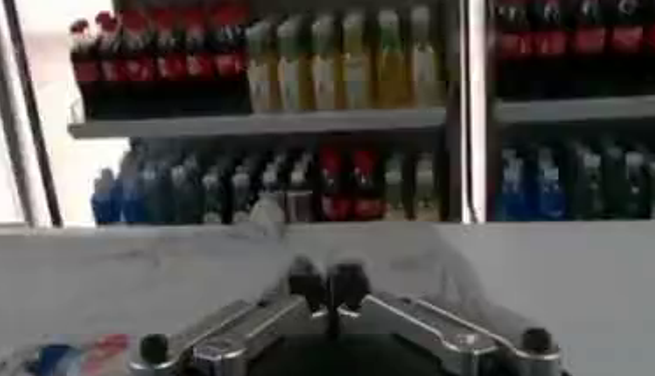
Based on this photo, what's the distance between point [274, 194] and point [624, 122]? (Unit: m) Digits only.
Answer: 0.83
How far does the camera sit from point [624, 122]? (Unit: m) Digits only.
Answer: 1.36
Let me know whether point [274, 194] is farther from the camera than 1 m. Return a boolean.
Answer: True
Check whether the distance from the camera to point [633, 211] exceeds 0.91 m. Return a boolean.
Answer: True
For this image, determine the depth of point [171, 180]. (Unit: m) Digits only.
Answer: 1.38
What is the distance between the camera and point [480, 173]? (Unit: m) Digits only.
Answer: 1.14
